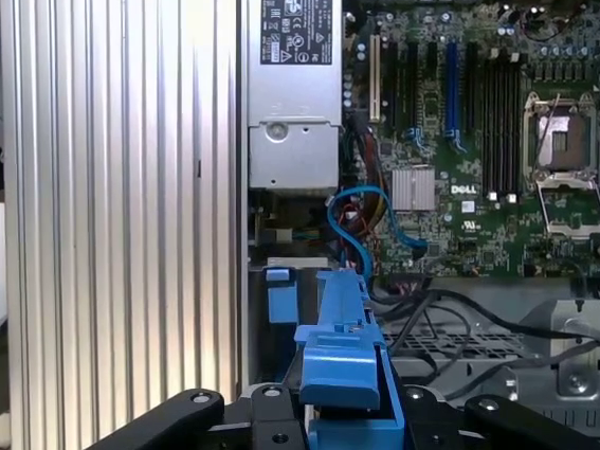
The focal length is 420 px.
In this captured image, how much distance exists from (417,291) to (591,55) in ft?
1.00

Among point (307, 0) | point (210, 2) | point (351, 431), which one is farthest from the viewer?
point (210, 2)

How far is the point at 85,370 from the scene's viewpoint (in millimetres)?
458

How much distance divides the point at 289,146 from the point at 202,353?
27.3 centimetres

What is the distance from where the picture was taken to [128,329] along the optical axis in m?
0.46

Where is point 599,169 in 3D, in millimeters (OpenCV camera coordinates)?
(312, -57, 431)

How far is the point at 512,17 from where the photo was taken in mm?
429

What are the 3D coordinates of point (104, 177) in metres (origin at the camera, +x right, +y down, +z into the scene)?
(-0.212, -0.051, 0.456)

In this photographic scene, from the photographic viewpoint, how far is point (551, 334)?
35.7 cm

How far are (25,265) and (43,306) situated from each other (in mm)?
50

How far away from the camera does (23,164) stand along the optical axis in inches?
18.13

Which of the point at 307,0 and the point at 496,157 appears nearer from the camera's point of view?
the point at 307,0

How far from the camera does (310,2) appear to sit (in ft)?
0.97

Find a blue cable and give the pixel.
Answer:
(338, 222)

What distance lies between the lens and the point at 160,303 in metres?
0.46

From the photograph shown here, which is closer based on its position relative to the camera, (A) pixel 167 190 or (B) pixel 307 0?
(B) pixel 307 0

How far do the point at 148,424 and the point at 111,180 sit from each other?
41.3 centimetres

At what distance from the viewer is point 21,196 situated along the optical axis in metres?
0.46
